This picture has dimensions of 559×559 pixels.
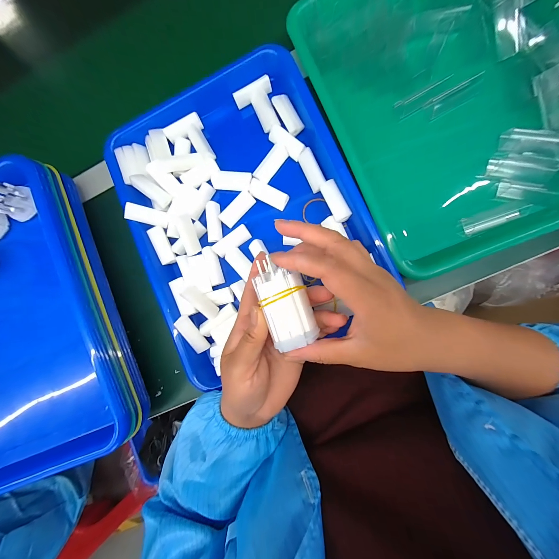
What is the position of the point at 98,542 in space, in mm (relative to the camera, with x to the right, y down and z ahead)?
(-578, 839, 752)

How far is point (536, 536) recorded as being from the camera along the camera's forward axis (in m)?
0.12

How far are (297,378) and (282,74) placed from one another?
0.33 meters

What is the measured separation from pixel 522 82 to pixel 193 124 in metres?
0.35

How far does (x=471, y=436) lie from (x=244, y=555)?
7.26 inches

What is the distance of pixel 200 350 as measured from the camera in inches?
10.74

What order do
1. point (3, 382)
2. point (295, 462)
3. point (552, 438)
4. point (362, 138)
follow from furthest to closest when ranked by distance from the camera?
1. point (3, 382)
2. point (362, 138)
3. point (295, 462)
4. point (552, 438)

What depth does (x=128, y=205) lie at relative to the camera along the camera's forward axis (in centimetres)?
26.1

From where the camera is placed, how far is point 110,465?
1.19m

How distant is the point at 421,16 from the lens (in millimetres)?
246

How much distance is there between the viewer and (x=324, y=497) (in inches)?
7.22

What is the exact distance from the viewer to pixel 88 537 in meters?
0.74

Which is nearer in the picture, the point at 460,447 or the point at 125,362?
the point at 460,447

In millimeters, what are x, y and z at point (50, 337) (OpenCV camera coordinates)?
(-338, 86, 349)

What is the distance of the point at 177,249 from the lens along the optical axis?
11.16 inches

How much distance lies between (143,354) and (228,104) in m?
0.33

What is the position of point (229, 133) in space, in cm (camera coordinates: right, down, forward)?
(-6.4, -19.0, 30.7)

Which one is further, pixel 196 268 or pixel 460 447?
pixel 196 268

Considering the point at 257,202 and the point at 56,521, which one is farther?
the point at 56,521

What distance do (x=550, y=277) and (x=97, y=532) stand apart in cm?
152.1

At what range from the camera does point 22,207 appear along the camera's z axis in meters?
0.27

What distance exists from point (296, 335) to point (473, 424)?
14.8cm

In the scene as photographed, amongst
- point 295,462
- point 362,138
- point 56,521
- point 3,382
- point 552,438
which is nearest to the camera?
point 552,438
